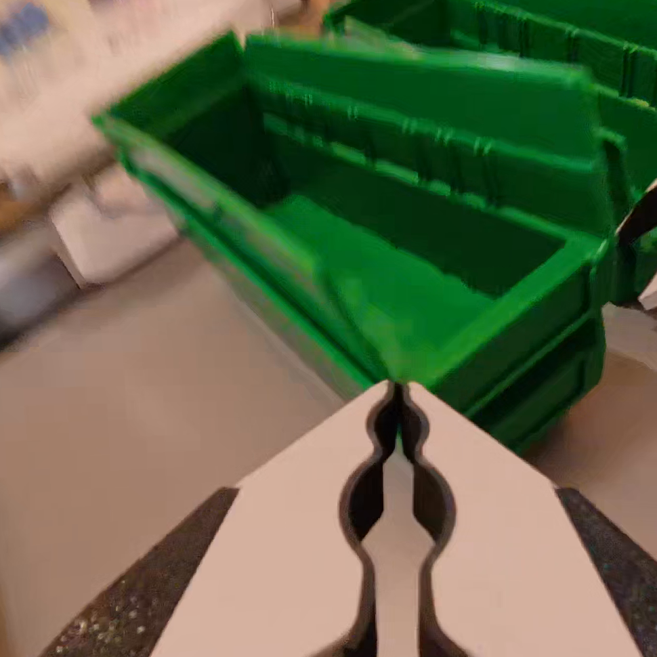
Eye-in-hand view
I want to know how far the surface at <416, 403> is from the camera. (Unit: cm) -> 12.0 cm
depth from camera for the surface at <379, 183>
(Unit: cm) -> 31.2 cm
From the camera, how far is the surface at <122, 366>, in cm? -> 42.2 cm
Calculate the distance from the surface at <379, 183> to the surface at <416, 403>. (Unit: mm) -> 212 mm
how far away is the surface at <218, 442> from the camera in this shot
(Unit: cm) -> 33.7 cm
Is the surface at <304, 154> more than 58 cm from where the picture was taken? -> no
